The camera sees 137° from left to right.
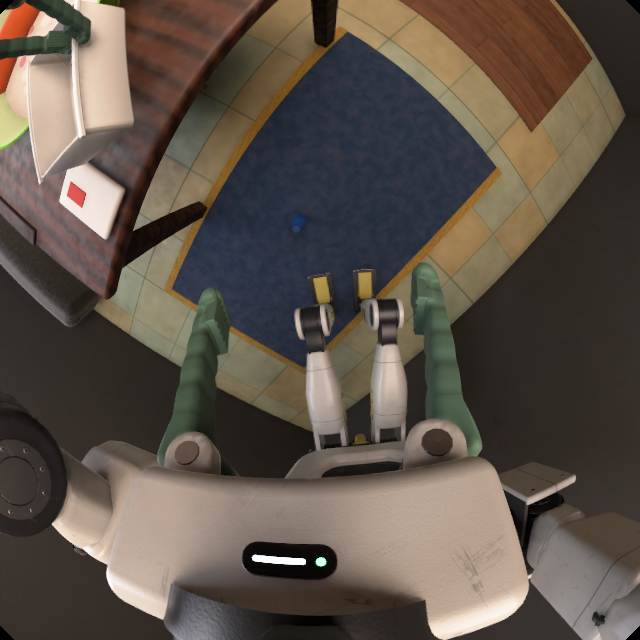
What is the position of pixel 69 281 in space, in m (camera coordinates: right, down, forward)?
(-1.446, -0.222, 1.047)

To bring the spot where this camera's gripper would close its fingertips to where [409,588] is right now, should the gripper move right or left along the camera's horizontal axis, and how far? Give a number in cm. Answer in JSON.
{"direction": "right", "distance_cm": 1.8}

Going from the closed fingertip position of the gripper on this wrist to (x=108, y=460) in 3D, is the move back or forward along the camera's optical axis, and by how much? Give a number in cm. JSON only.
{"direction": "forward", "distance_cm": 2.2}

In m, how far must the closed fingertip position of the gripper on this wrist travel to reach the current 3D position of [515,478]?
0.472

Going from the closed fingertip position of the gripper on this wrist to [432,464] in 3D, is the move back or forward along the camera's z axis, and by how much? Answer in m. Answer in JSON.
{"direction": "back", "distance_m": 0.122}

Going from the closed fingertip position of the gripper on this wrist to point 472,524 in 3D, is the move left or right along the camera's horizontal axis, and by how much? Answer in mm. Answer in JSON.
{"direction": "right", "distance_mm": 33}

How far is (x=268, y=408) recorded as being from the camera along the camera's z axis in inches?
69.64

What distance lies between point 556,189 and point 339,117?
1.169 m

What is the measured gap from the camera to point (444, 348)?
0.329 ft

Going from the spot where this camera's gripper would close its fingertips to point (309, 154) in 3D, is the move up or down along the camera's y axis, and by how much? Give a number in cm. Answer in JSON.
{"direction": "up", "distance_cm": 63.3}

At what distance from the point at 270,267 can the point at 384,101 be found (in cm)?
87.8

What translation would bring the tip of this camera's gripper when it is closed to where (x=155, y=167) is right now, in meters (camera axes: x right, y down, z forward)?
(-0.301, -0.263, 0.194)

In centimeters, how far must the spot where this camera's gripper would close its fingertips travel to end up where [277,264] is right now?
104.5

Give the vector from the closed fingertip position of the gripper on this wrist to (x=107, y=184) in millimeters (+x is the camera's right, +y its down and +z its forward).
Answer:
(-387, -231, 158)

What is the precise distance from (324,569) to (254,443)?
1728mm

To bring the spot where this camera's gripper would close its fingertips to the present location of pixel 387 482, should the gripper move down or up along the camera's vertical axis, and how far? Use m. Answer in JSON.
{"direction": "down", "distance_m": 0.053}

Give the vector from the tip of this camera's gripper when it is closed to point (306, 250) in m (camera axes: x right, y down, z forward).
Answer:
(-0.057, -0.287, 0.964)

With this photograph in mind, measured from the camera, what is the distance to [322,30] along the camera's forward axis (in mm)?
509

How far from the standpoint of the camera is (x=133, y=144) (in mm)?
315

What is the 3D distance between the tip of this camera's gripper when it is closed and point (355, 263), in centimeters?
103.5
